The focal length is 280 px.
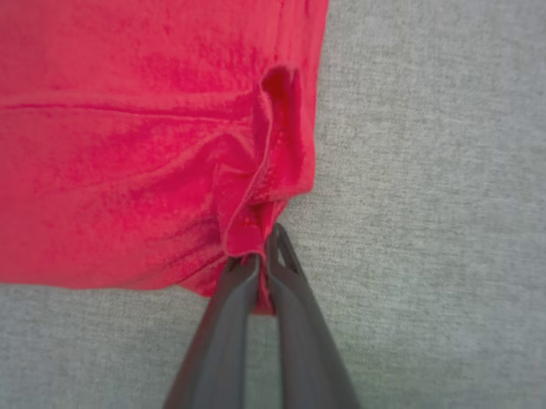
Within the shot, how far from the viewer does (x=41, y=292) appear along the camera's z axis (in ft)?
0.318

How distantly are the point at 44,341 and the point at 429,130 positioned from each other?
16.4 centimetres

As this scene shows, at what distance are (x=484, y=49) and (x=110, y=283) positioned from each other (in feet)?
0.543

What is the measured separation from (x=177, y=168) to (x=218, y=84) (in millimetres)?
33

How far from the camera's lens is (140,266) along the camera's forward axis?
0.094 m

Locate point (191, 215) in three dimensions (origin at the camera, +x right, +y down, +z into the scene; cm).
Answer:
(-2.8, 0.4, 9.4)

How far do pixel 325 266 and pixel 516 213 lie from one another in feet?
0.237

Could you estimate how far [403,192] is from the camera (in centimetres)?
10.3

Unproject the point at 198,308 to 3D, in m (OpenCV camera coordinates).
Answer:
(-0.027, 0.038, 0.100)

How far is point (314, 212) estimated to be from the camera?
0.102 meters

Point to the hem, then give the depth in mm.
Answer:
(281, 141), 94 mm

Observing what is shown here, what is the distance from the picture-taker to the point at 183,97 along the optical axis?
0.311 ft

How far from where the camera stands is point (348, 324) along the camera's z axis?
101 millimetres

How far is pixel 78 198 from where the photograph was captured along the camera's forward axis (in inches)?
3.63

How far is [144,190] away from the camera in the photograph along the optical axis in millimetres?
93
